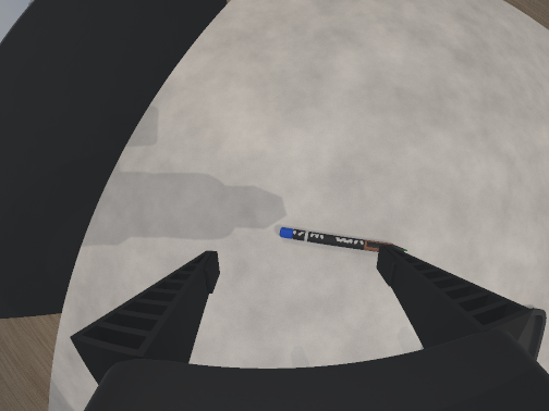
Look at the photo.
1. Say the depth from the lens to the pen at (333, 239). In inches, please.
8 inches.
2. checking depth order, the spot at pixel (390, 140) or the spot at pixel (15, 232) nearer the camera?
The spot at pixel (390, 140).
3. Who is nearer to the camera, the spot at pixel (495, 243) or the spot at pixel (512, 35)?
The spot at pixel (495, 243).
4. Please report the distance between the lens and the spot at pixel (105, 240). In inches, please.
10 inches.
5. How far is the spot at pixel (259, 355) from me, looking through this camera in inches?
8 inches.
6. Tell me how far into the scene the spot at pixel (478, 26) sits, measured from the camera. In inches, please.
9 inches.
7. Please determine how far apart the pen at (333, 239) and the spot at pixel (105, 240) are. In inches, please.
9 inches.
